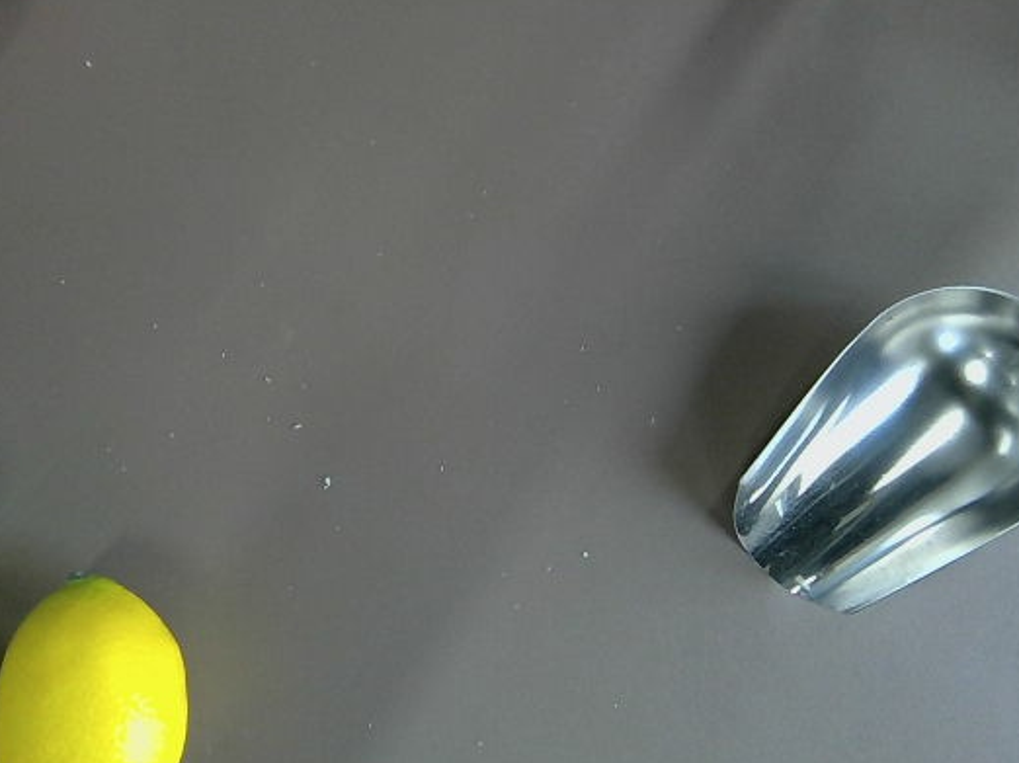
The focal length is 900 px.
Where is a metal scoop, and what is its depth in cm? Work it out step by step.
Location: (953, 416)
Opposite edges: (898, 304), (1018, 524)
Span in pixels = sqrt((1018 - 898)^2 + (524 - 304)^2) = 251 px
True span ≈ 9.8 cm
Distance from the camera = focal length * true span / span in pixels = 900 * 9.8 / 251 = 35.1 cm
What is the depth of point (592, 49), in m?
0.42
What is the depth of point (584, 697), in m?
0.37
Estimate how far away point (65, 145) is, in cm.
40.9
